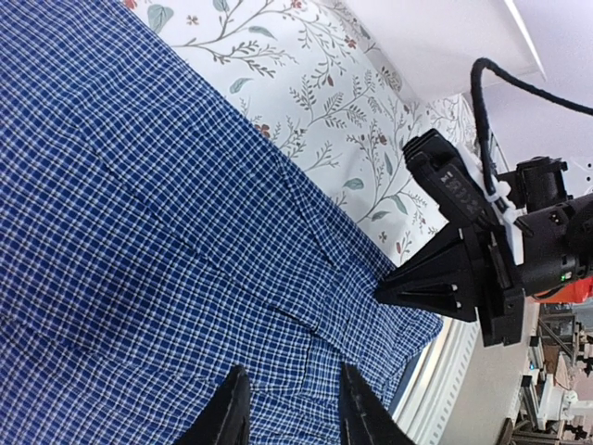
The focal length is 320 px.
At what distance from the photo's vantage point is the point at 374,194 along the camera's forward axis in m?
0.278

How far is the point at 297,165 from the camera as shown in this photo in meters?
0.230

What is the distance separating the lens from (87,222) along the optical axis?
136 mm

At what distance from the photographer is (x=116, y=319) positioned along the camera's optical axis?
0.136m

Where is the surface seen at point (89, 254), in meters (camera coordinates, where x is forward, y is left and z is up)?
(0.133, 0.101, -0.018)

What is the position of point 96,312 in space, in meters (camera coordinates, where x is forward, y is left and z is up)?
(0.131, 0.097, -0.047)

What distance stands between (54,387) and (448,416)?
0.407 metres

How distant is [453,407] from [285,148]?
1.218 feet

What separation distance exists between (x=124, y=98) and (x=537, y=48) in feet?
2.103

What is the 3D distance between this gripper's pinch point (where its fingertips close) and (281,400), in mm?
106

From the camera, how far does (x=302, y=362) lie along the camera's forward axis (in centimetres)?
19.0

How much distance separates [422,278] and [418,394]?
0.170 meters

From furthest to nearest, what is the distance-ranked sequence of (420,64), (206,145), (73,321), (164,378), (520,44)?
1. (420,64)
2. (520,44)
3. (206,145)
4. (164,378)
5. (73,321)

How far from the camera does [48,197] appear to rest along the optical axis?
0.407 ft

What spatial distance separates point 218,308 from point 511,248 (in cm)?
17.4

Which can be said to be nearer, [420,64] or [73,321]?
[73,321]

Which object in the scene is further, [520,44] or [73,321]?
[520,44]

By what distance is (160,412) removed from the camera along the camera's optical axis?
0.140m

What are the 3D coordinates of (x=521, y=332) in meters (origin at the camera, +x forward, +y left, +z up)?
(0.157, -0.146, -0.073)

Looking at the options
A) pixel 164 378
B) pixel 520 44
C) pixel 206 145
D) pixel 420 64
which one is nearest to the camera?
pixel 164 378

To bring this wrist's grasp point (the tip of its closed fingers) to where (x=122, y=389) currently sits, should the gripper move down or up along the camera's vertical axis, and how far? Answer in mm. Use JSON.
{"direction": "down", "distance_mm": 37}

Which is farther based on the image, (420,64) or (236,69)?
(420,64)

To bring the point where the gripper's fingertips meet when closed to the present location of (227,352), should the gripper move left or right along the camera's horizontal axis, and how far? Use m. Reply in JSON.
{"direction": "left", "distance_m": 0.037}

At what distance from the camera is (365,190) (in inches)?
10.70

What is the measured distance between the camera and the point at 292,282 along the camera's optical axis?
0.648 feet

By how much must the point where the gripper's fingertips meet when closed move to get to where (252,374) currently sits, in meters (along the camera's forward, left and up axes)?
(0.076, 0.024, -0.040)

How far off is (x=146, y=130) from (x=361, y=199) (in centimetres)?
18.0
